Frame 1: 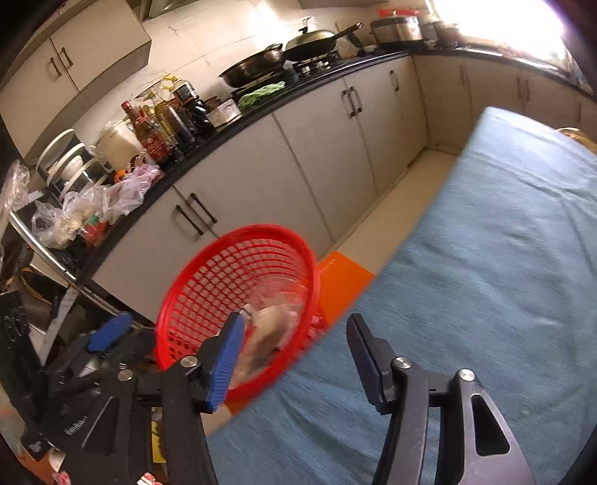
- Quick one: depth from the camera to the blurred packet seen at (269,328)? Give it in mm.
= 228
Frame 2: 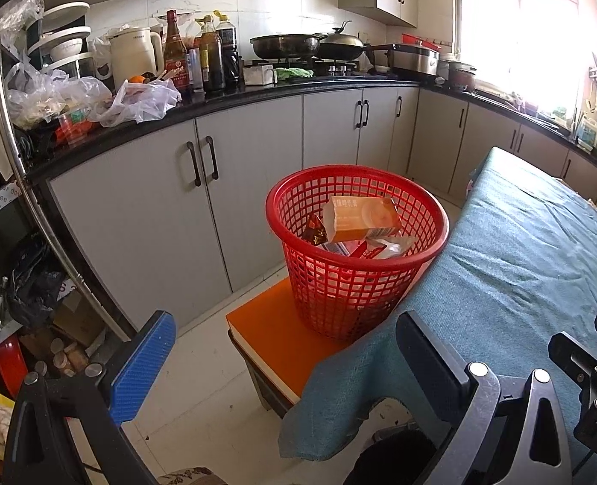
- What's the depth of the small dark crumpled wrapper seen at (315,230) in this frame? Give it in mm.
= 364
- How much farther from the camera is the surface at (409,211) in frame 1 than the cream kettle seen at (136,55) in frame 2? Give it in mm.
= 578
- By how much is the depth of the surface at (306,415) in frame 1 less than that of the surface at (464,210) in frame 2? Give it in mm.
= 166
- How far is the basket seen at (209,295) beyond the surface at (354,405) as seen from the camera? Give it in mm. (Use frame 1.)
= 190
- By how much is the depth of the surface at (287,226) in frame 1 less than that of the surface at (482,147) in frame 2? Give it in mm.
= 404
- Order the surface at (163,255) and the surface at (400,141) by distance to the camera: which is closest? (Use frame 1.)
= surface at (163,255)
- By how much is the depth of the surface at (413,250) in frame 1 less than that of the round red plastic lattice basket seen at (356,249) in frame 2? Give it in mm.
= 150
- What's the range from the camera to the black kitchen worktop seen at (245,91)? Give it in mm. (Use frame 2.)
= 623
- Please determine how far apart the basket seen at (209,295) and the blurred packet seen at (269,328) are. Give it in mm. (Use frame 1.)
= 125
